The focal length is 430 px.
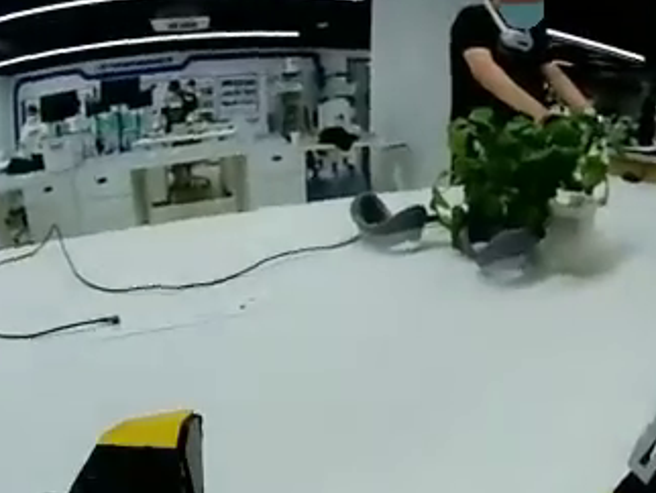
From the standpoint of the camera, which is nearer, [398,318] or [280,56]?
[398,318]

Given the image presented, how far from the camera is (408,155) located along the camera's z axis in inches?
117.68

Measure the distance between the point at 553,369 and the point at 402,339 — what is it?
0.608 feet

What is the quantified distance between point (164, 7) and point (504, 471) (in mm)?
5282

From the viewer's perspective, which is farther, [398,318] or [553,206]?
[553,206]

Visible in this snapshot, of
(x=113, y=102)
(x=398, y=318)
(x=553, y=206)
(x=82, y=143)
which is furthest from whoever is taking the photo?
(x=113, y=102)

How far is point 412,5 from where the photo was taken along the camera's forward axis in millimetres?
2881

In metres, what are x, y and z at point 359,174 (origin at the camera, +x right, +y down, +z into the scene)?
(0.215, -0.501, 2.983)

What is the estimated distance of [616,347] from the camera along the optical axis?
0.42m

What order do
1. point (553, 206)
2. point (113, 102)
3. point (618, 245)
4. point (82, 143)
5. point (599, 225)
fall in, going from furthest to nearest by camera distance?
point (113, 102) → point (82, 143) → point (599, 225) → point (618, 245) → point (553, 206)

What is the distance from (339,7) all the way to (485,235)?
14.995ft

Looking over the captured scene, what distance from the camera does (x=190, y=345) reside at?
534 millimetres

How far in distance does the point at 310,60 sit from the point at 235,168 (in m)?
2.32

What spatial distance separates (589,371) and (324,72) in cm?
455.3

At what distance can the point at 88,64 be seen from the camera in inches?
167.59

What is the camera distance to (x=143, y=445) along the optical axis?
0.304 feet

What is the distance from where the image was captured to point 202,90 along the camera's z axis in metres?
4.60

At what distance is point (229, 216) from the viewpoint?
3.652ft

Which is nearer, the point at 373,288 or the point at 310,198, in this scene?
the point at 373,288

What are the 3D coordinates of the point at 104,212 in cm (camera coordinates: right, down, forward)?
(-136.2, -16.3, 234.9)

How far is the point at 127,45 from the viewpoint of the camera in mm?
4355

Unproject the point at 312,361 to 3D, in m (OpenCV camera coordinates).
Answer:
(-0.022, 0.132, 0.488)

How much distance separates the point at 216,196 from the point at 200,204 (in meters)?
0.17
